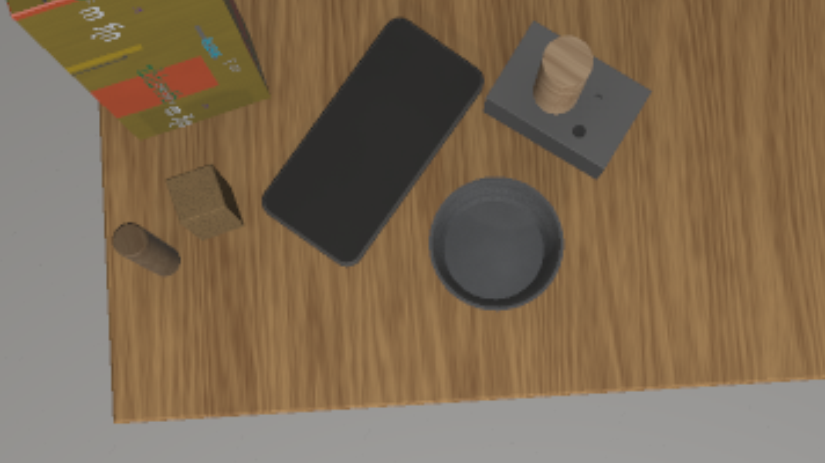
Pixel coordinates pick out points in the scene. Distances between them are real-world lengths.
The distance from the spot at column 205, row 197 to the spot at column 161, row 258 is 4.6 centimeters.
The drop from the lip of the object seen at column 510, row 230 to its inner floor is 2.7 centimeters.
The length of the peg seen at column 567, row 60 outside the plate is 6.1 centimeters.
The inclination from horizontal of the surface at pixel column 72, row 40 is 90°.
